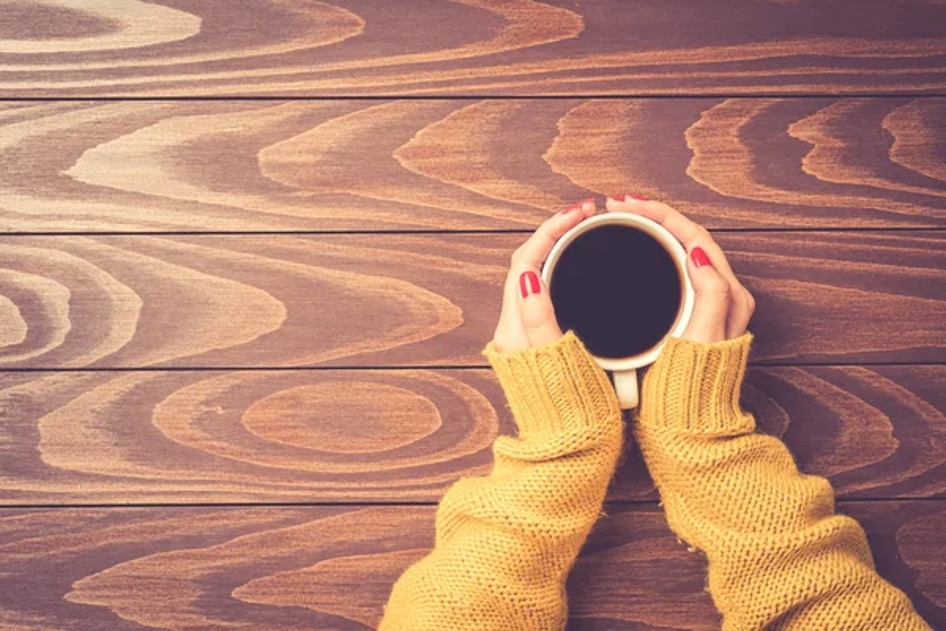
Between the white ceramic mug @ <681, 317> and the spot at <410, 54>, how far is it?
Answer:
Approximately 24.1cm.
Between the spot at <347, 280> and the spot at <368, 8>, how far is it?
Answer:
Approximately 17.5cm.
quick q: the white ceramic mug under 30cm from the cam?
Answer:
No.
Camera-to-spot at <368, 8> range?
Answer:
Close to 64.9cm.
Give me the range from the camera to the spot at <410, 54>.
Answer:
Close to 64.8cm.
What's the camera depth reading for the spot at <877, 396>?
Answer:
About 64.6cm.
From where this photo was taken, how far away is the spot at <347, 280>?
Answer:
The camera is 64.8cm from the spot at <347, 280>.
